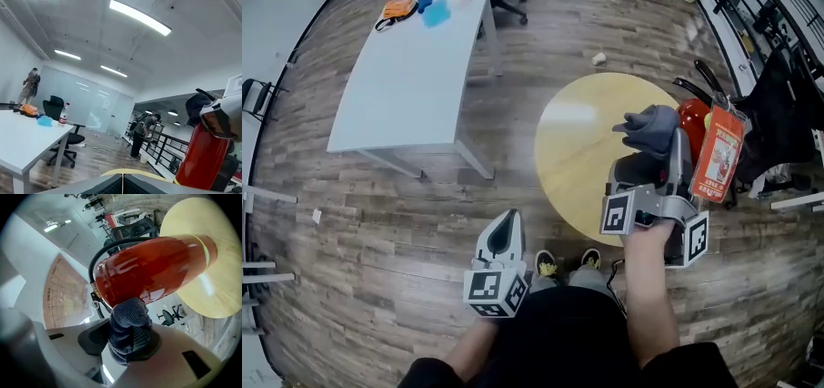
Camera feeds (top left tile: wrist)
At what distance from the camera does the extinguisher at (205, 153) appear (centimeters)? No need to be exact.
24 cm

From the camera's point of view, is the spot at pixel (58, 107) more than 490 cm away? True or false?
false

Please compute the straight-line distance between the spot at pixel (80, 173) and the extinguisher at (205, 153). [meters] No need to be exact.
1.74 m

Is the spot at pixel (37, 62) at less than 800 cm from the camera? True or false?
true

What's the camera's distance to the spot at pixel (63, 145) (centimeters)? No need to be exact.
97 cm

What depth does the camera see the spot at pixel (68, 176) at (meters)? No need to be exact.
1.17 m

